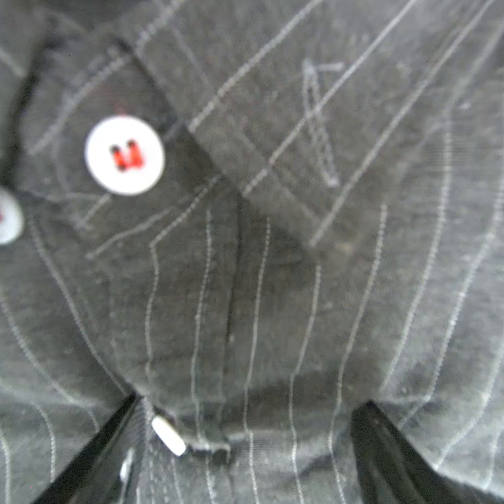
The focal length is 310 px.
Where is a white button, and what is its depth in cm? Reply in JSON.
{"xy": [124, 147], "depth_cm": 7.2}
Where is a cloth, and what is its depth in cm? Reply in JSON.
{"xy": [412, 228], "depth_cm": 7.9}
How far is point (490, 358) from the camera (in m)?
0.08
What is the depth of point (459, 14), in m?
0.07
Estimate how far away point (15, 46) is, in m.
0.07
